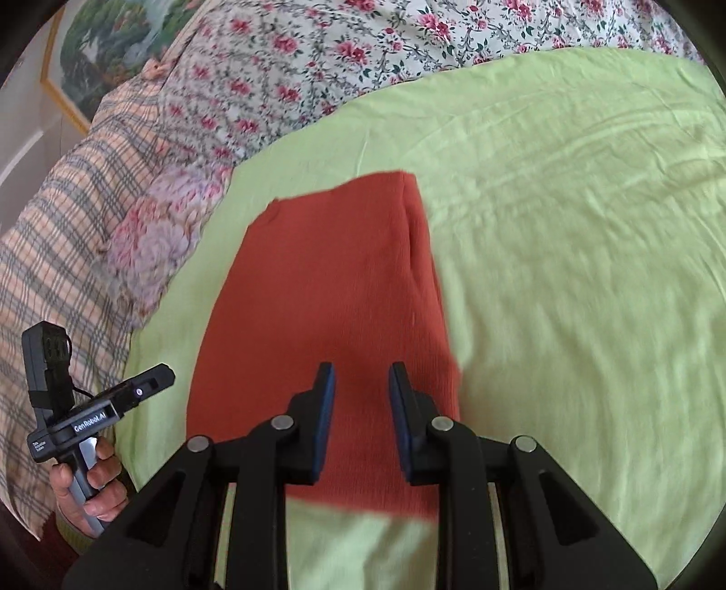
Q1. Let me know the depth of point (x=229, y=349). Measure in mm.
A1. 227 mm.

Q2. Let me know the depth of point (x=586, y=394). Measure in mm.
A2. 102 mm.

Q3. Let me know the depth of point (x=412, y=512). Measure in mm.
A3. 106 mm.

Q4. Let me know the depth of point (x=141, y=161). Measure in mm.
A4. 508 mm.

Q5. Let me know the depth of point (x=408, y=306). Measure in mm.
A5. 168 mm.

Q6. Let me know the depth of point (x=551, y=342). Measure in mm.
A6. 132 mm.

